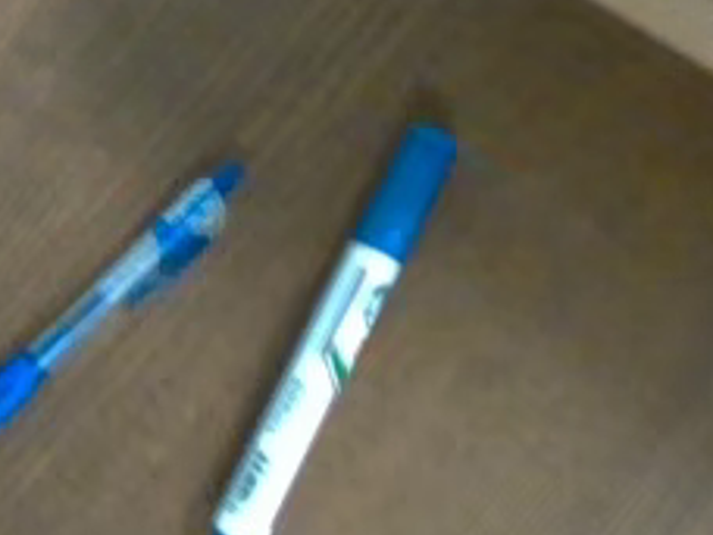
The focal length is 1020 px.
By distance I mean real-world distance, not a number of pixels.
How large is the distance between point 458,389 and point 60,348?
0.404ft

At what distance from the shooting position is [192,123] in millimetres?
320

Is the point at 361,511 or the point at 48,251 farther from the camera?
the point at 48,251

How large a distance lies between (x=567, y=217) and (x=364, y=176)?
2.38 inches

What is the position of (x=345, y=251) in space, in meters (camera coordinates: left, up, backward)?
(0.004, 0.004, -0.309)

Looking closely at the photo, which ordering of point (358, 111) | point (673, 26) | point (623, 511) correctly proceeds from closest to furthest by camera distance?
point (673, 26), point (623, 511), point (358, 111)

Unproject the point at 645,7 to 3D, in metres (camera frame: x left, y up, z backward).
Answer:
(-0.058, 0.052, -0.217)

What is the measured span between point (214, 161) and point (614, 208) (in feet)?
0.394

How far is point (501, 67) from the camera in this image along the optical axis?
0.310 meters

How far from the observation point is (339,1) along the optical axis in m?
0.318

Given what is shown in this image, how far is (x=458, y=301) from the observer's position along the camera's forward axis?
30.4 centimetres

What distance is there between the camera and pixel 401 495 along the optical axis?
30.0 cm

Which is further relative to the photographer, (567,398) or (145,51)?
(145,51)

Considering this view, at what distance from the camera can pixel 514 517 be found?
0.969 feet

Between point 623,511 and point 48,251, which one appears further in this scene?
point 48,251

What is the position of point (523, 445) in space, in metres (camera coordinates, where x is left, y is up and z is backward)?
(-0.048, -0.052, -0.297)

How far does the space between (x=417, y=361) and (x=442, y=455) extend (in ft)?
0.094

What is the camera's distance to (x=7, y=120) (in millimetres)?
328

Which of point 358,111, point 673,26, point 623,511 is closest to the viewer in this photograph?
point 673,26

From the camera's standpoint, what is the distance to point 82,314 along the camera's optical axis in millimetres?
311

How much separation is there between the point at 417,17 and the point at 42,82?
122 mm

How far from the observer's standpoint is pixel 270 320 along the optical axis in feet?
1.017

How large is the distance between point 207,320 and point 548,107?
119 mm
